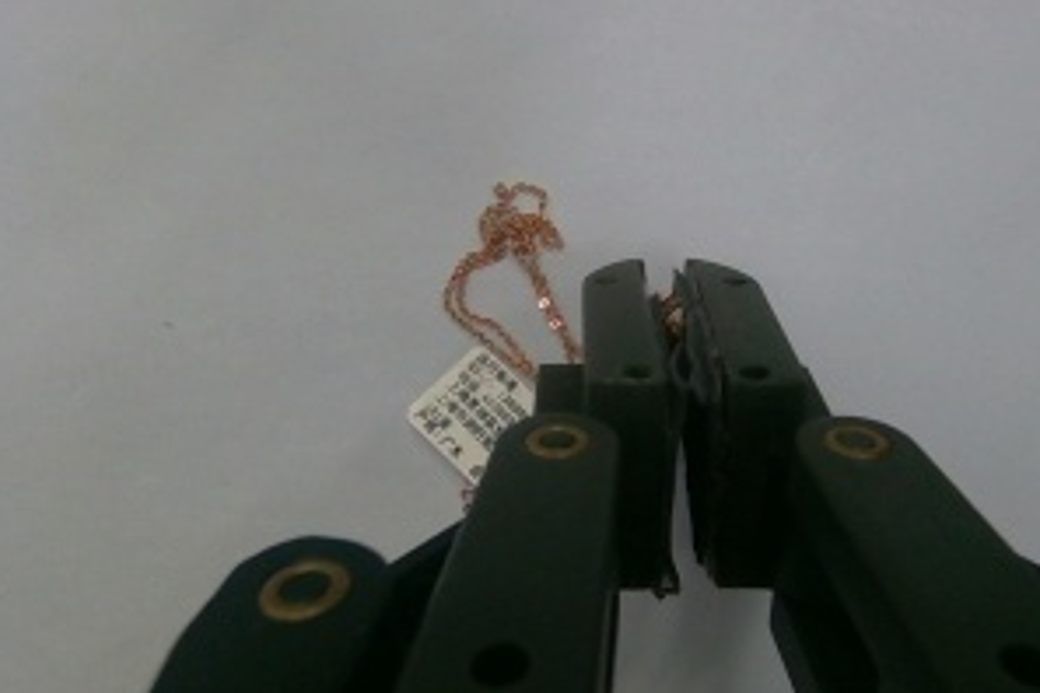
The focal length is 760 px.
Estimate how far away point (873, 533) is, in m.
0.063
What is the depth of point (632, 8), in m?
0.126
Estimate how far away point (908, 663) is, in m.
0.053
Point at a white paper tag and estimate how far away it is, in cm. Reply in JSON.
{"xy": [470, 407], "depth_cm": 11.1}
